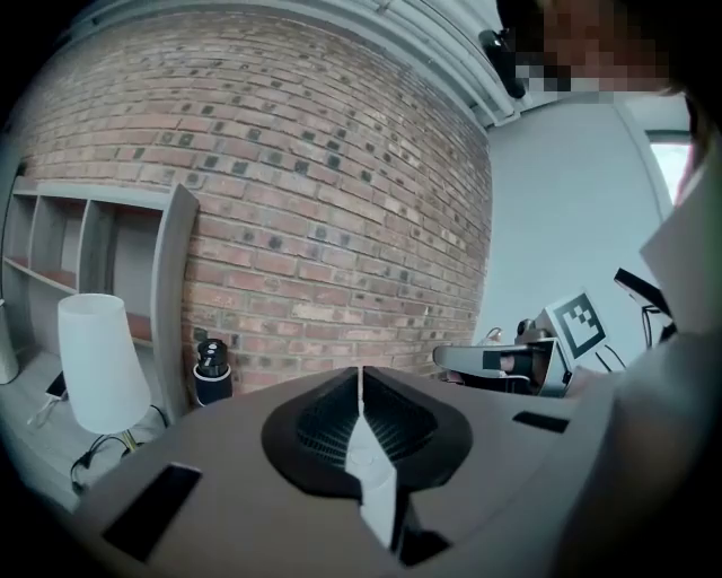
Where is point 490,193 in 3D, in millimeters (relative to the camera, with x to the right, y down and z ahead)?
(890, -634, 913)

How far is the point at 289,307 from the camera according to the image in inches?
18.01

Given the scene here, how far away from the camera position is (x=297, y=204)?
0.43 meters

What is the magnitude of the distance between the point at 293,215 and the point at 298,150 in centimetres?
20.4

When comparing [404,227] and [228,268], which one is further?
[404,227]

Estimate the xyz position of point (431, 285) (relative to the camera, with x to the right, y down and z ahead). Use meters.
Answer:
(0.310, -0.005, 0.705)

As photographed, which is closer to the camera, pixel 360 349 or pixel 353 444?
pixel 353 444

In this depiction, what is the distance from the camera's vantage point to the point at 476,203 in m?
0.83

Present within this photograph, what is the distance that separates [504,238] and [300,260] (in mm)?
1174

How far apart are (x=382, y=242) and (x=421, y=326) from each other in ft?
1.32

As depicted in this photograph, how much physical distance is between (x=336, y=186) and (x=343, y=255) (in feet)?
0.70

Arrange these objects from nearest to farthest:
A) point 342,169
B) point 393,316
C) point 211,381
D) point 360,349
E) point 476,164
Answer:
point 211,381
point 342,169
point 360,349
point 393,316
point 476,164

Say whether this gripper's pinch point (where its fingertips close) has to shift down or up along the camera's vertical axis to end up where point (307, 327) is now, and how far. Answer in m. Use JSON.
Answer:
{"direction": "down", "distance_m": 0.071}

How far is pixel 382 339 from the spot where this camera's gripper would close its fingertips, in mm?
535

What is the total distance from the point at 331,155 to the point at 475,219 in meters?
0.85

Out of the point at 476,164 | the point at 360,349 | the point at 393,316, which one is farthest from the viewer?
the point at 476,164

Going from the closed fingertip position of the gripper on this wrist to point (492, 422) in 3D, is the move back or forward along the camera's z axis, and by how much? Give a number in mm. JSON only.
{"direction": "back", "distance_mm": 67}

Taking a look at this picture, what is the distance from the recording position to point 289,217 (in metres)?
0.43

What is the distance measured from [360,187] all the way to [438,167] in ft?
1.51

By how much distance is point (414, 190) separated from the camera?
0.61 m

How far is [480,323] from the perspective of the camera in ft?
3.07

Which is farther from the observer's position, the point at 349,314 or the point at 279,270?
the point at 349,314

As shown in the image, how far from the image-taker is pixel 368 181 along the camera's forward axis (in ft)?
1.70

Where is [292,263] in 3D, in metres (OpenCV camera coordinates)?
(-0.185, -0.062, 0.448)

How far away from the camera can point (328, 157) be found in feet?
1.48

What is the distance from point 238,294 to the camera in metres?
0.39

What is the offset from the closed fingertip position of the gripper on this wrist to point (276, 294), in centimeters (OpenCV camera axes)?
(-23.5, -3.2, 32.9)
